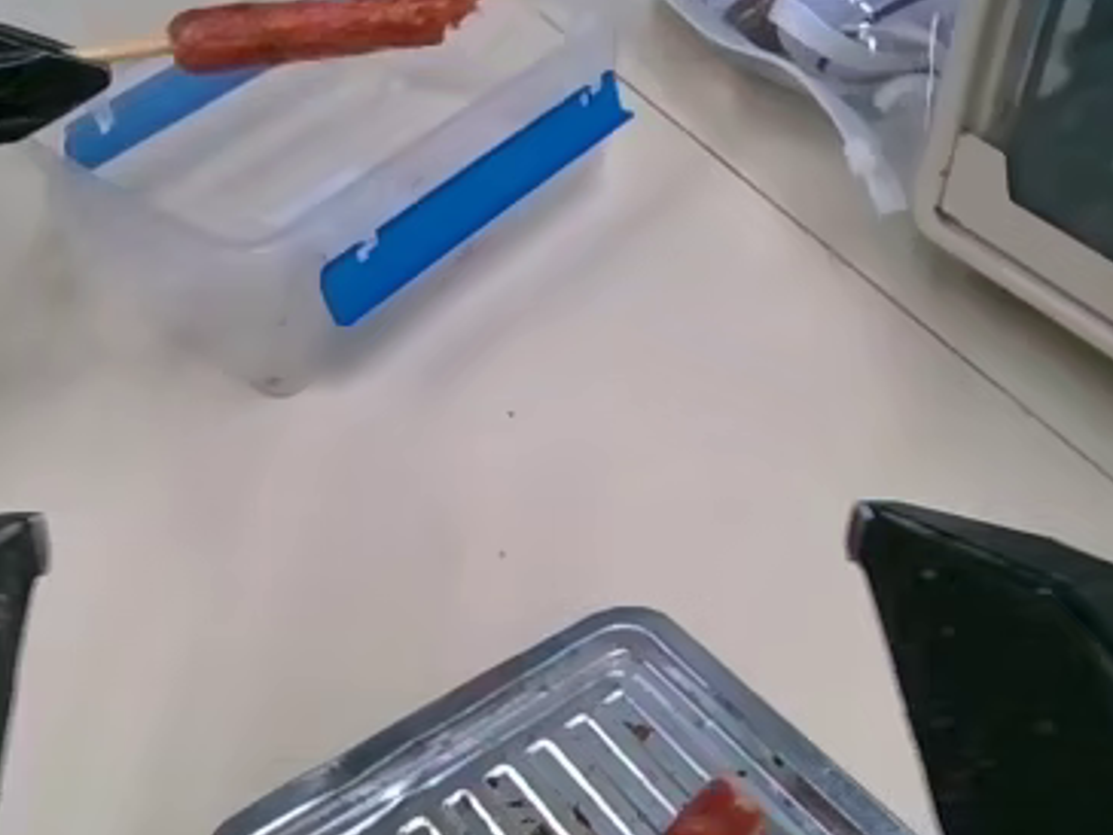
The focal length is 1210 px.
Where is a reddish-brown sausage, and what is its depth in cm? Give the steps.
Position in the image: (251, 35)
Endpoints: (176, 44), (472, 7)
Apparent size = sqrt((472 - 176)^2 + (44 - 7)^2) = 298 px
True size: about 8.6 cm
Depth = focal length * true size / apparent size = 1210 * 8.6 / 298 = 34.9 cm
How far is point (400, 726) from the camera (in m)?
0.27
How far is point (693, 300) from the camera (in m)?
0.39
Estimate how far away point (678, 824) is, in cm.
23.7
